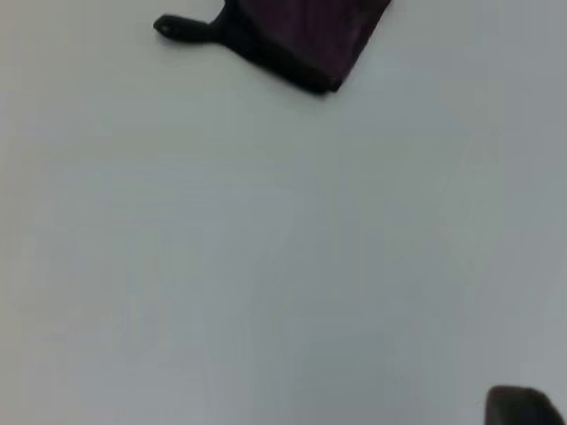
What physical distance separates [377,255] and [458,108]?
12.8cm

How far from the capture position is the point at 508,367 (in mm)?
505

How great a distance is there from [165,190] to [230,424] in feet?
0.51

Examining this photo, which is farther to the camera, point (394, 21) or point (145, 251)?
point (394, 21)

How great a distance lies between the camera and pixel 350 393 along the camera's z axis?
493 millimetres

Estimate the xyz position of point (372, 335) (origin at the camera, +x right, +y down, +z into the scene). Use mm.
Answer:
(52, 73, 510)

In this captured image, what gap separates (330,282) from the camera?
20.65 inches

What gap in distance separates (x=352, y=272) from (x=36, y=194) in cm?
20.3

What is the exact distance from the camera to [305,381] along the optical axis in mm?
495

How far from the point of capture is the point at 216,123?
1.879 ft

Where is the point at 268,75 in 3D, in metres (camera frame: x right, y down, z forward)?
(-0.010, -0.094, 0.594)

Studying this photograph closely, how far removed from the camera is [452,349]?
508mm

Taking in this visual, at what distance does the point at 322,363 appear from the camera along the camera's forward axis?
0.50 m

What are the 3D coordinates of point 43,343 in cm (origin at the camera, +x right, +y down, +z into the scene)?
(-13.8, 7.5, 49.7)

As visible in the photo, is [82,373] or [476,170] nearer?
[82,373]

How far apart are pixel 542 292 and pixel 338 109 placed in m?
0.18

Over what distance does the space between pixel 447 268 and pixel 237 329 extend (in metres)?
0.14

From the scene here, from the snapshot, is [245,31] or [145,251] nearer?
[145,251]

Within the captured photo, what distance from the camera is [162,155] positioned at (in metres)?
0.56

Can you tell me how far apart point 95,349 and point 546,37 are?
38.1 centimetres

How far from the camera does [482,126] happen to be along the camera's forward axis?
58.3 cm
